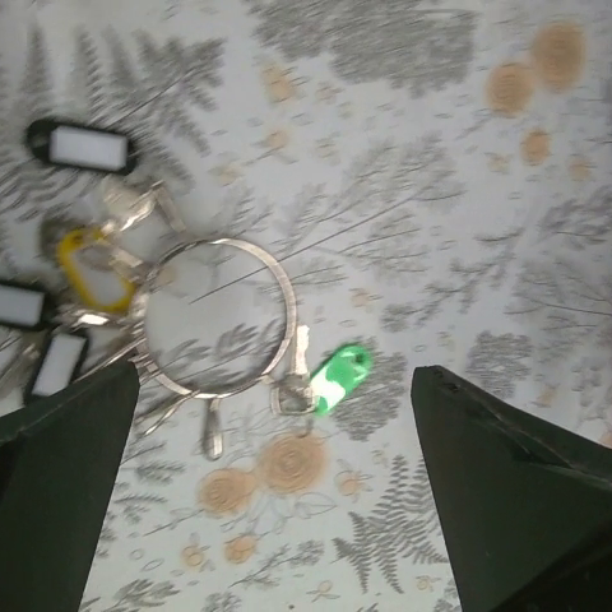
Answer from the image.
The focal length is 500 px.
Could you check if the green key is to the left or right of the yellow tag in this image?
=> right
Would advancing the gripper 5 cm along its pointing direction carry the fingertips beyond the point level with the green key?
=> no
